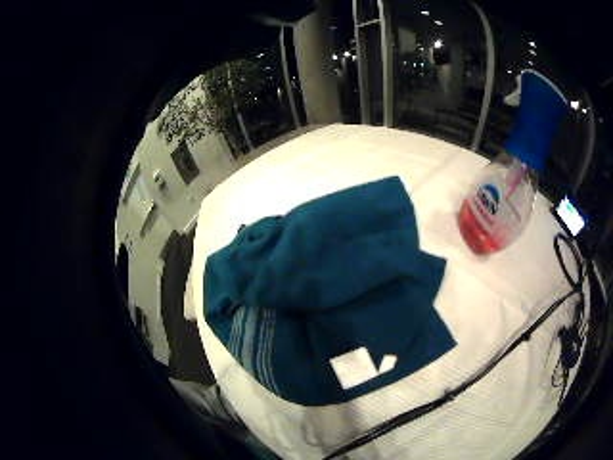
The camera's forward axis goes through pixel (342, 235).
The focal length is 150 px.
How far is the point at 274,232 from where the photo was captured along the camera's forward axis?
22.9 cm

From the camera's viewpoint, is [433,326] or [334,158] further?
[334,158]

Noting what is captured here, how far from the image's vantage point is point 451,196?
0.840 ft

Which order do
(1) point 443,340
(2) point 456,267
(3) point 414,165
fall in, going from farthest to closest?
(3) point 414,165 > (2) point 456,267 > (1) point 443,340

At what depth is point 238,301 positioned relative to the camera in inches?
7.04

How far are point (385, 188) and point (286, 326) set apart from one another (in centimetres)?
25.9

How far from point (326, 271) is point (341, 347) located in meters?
0.102

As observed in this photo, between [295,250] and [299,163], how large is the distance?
13.82 inches

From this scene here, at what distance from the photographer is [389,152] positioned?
394 millimetres

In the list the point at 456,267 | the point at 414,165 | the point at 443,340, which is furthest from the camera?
the point at 414,165

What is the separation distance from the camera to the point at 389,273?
0.179m

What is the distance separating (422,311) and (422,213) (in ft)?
0.555

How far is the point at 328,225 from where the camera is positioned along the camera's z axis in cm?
21.6

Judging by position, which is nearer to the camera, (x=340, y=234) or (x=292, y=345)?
(x=292, y=345)

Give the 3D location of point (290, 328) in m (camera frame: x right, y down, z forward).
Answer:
(-0.069, 0.123, 0.162)

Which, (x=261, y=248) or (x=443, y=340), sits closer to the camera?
(x=443, y=340)

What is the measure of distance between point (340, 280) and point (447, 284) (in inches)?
5.97

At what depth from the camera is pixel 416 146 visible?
40.6 cm

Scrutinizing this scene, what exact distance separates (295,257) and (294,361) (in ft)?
0.461

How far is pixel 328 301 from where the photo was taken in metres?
0.172

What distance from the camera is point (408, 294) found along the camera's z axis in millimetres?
166

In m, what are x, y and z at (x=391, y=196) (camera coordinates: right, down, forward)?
(0.081, -0.065, 0.231)

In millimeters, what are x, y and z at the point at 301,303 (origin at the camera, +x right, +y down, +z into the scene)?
(-53, 89, 172)
